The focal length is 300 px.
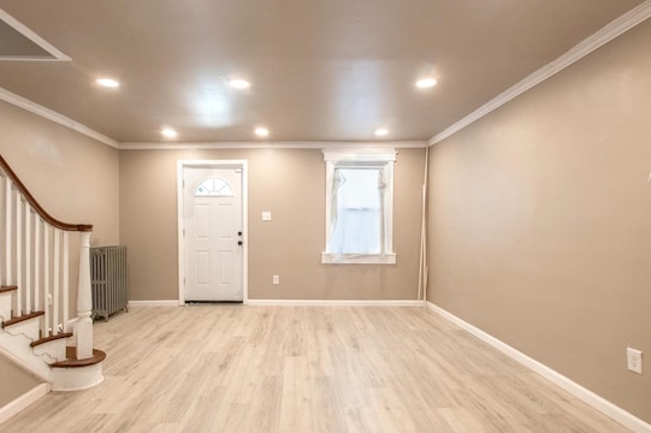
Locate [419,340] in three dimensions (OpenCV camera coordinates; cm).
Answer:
(93, 126, 307)

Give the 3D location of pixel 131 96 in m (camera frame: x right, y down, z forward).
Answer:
(-1.78, -1.09, 2.63)

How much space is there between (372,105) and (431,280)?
2.57m

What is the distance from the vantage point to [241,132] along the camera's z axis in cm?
380

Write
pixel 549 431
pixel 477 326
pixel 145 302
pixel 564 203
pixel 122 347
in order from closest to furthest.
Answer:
1. pixel 549 431
2. pixel 564 203
3. pixel 122 347
4. pixel 477 326
5. pixel 145 302

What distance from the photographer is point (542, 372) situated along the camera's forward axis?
2.39 m

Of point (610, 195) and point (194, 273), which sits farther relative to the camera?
point (194, 273)

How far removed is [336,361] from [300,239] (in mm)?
2019

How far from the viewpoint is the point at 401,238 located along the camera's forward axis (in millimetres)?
4400

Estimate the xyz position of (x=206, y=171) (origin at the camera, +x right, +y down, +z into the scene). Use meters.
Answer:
(-1.76, -0.66, 4.25)

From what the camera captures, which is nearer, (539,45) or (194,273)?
(539,45)

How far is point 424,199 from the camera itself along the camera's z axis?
4392 mm

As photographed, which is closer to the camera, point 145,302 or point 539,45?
point 539,45

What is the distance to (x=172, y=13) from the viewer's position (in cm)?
159

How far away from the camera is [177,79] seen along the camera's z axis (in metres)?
2.33

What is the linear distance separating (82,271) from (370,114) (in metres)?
2.97

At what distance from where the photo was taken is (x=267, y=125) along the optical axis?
11.6 feet

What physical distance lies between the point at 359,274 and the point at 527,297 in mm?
2138

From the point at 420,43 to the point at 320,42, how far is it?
0.64 metres

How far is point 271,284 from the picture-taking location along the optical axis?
4256mm

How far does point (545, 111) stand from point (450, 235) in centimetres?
171

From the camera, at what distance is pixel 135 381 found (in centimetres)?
208

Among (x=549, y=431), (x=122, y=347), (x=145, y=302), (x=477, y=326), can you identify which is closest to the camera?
(x=549, y=431)
